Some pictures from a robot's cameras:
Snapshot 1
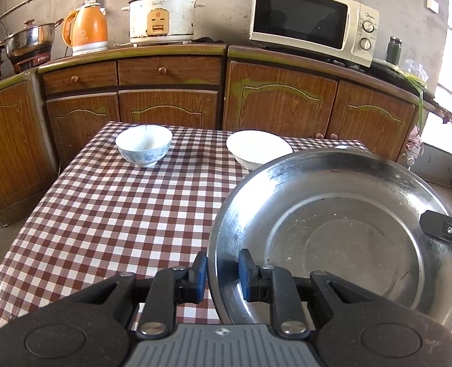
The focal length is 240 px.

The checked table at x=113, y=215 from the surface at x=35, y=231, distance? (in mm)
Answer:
162
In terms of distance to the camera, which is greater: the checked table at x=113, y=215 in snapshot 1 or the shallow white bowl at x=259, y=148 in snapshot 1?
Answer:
shallow white bowl
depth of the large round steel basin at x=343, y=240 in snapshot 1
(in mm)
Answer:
177
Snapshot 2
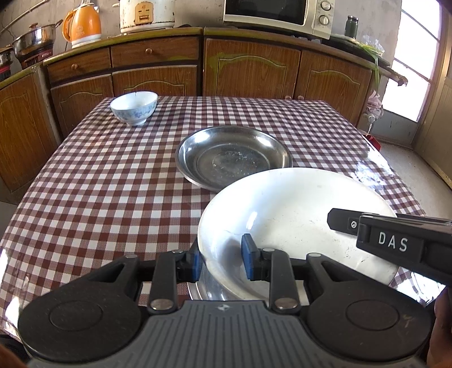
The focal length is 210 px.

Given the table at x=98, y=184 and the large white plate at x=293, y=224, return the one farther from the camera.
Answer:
table
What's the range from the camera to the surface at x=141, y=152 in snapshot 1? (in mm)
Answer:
459
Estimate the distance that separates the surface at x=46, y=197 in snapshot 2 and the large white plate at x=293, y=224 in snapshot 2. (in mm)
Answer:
417
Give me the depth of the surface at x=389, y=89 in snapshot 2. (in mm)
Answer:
1288
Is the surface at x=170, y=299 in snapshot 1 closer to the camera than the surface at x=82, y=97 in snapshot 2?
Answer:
Yep.
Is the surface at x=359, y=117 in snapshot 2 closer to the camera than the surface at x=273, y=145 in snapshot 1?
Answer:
Nope.
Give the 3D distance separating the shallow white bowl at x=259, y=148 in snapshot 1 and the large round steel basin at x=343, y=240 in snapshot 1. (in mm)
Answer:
431
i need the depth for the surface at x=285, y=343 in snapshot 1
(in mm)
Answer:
50
